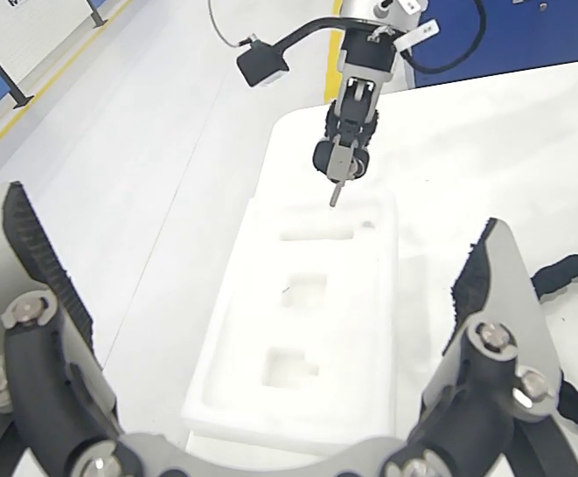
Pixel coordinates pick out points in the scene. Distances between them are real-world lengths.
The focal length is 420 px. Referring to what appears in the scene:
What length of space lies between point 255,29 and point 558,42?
1.999 metres

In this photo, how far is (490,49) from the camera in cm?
116.9

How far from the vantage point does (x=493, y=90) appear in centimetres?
66.5

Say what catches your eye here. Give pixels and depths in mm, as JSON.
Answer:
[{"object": "white foam tray", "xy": [246, 356], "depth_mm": 447}]

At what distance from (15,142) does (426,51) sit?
2669mm

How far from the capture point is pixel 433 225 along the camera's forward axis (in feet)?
1.754

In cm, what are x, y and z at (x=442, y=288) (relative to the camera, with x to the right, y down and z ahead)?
(16.8, 5.5, 47.6)

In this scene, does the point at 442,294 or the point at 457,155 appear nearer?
the point at 442,294

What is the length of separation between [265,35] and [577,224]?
247.5 cm

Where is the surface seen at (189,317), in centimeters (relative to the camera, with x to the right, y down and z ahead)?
(-31.2, 24.6, 131.9)

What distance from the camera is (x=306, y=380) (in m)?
0.419

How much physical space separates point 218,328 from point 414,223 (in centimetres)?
27.6

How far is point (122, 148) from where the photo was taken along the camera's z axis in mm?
2140

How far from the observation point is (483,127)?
0.616 metres

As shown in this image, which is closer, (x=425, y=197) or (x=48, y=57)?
(x=425, y=197)

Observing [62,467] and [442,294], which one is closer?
[62,467]

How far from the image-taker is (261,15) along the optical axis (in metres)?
2.785

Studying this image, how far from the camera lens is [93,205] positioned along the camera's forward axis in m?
1.876
